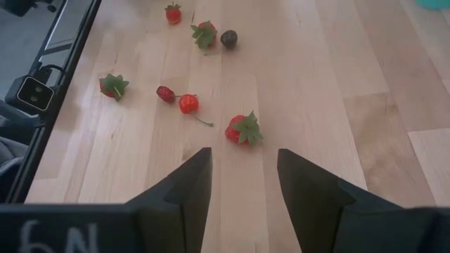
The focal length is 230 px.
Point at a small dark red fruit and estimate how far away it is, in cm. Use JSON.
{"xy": [165, 94], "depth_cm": 30.0}
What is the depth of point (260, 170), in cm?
24.0
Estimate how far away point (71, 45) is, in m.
0.451
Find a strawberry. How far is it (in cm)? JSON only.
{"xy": [242, 129], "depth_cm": 23.7}
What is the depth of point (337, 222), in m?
0.061
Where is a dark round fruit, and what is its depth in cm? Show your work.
Location: (228, 39)
Edge pixels: (228, 30), (228, 49)
Size in pixels = 49 - 30 = 19 px
Real size ≈ 2.5 cm
Depth = focal length · real size / size in pixels = 230 · 2.5 / 19 = 30.3 cm
